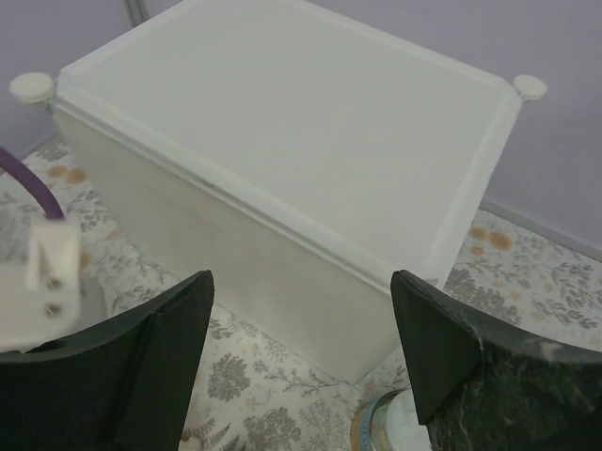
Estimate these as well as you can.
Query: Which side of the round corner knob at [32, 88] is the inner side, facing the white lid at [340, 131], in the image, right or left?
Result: right
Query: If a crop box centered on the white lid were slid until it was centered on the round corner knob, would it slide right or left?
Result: left
